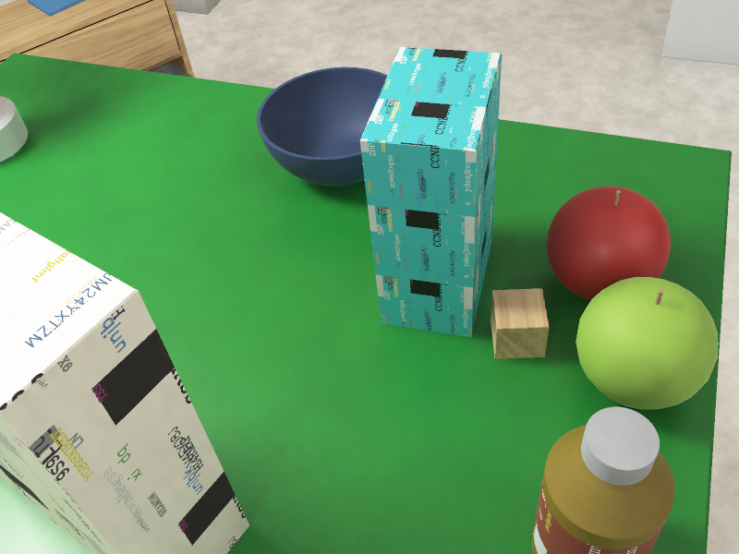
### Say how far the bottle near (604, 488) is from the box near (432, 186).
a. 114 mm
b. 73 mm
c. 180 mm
c

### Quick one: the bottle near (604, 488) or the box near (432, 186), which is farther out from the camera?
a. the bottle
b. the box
b

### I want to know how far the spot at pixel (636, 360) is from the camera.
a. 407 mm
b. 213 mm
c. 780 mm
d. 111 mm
a

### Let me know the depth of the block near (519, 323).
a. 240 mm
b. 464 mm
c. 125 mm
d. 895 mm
b

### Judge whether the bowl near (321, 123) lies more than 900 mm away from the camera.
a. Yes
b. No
b

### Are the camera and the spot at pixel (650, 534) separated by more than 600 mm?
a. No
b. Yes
a

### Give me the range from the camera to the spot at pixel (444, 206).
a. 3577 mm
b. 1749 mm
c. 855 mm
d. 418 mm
d

